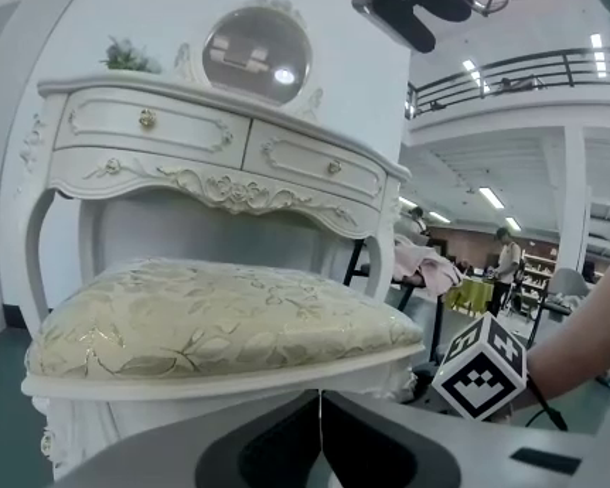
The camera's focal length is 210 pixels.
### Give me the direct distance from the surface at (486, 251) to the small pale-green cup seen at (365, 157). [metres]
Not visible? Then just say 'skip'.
skip

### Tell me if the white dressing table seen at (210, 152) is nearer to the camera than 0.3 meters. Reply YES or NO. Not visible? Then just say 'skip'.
NO

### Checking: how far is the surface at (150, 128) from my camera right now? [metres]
I'd estimate 0.35 meters.

